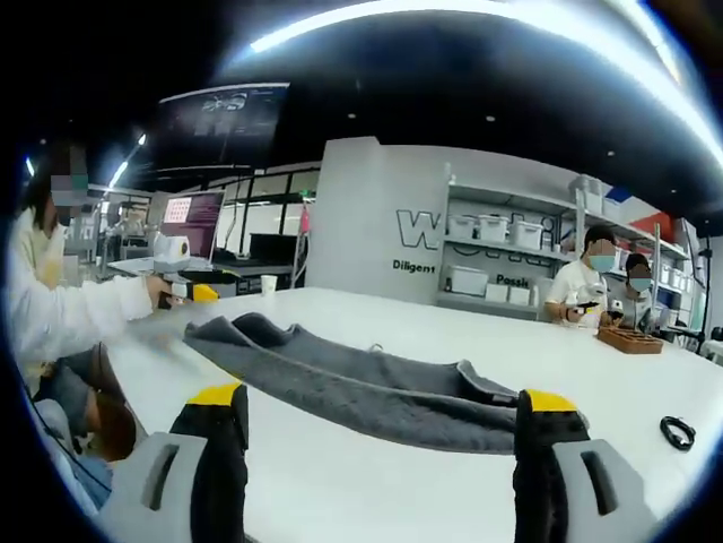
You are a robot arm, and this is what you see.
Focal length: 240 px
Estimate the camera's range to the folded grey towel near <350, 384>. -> I'd say 0.345 m.
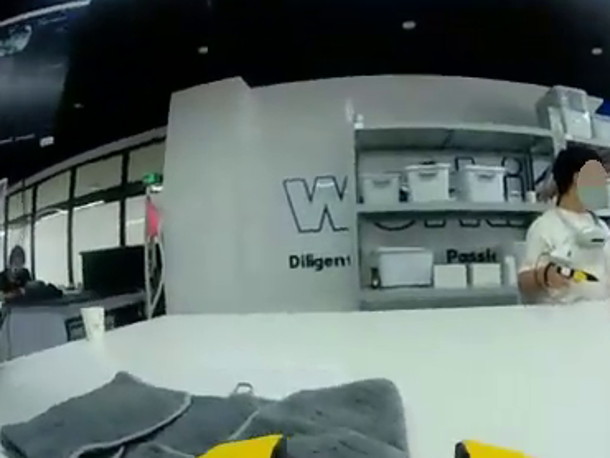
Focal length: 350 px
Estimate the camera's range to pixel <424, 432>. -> I'd say 0.289 m.
